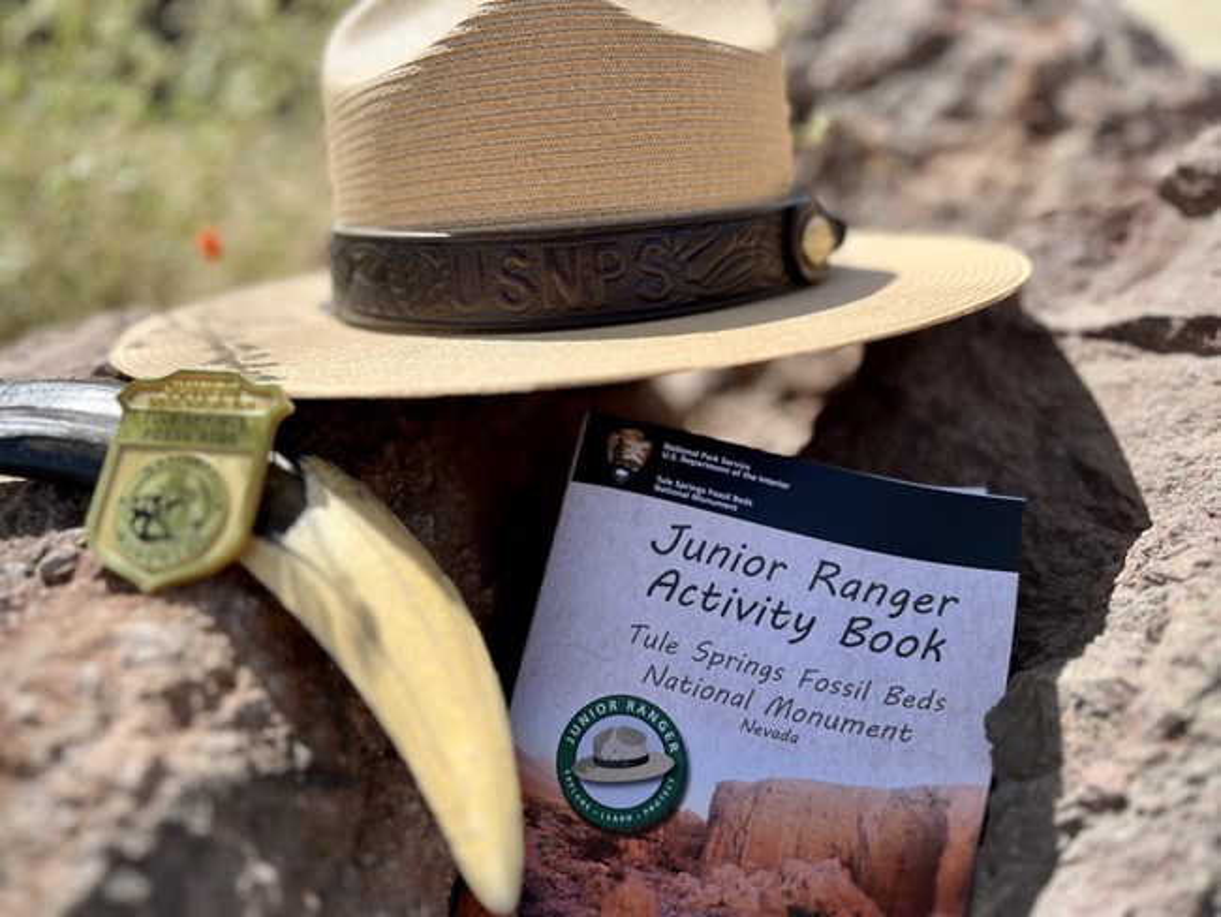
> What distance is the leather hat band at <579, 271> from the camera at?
Roughly 63.1cm.
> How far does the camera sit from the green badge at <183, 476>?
The green badge at <183, 476> sits about 56.1cm away.
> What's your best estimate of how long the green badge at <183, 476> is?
Maybe 7.2cm.
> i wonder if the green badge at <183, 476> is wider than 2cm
Yes.
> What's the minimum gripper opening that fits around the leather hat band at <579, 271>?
3.2cm
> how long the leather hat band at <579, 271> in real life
Roughly 18.1cm.
